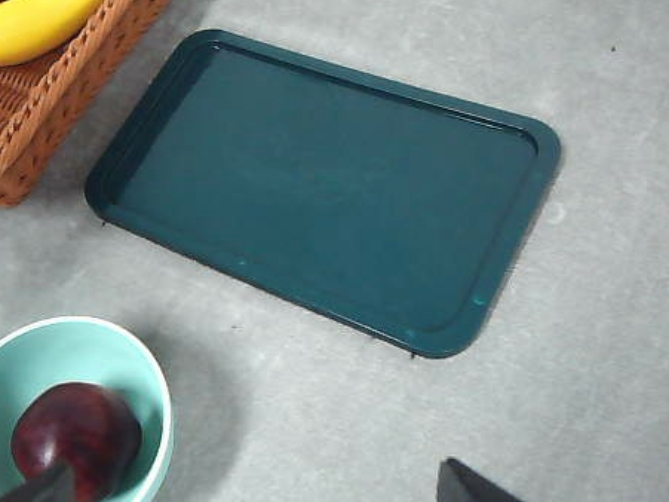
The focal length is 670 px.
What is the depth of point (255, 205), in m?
0.418
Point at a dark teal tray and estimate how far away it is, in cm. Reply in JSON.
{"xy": [325, 183], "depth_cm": 41.5}
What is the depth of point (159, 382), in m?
0.334
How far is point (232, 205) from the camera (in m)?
0.421
